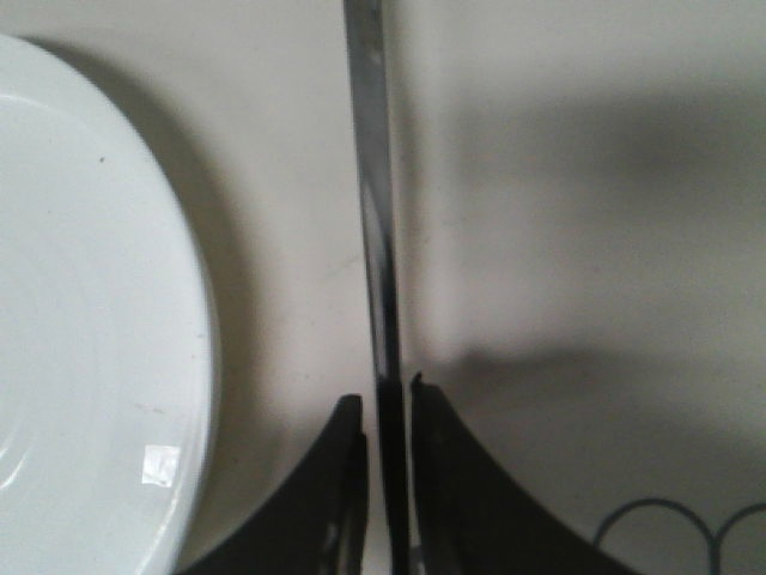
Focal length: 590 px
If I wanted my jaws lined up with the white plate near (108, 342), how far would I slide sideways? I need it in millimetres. 72 mm to the left
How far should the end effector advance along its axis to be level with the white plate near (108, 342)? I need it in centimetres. about 4 cm
